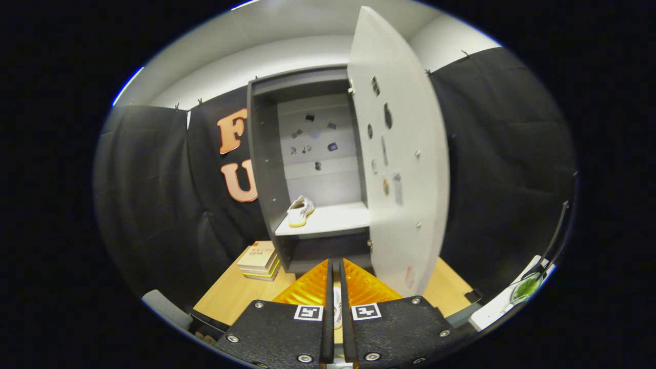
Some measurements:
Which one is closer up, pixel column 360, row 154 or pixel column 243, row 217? pixel column 360, row 154
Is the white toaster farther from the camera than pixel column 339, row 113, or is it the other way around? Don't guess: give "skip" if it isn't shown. skip
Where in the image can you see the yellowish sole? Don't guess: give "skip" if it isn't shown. column 297, row 224
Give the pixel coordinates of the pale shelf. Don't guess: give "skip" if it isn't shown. column 335, row 221
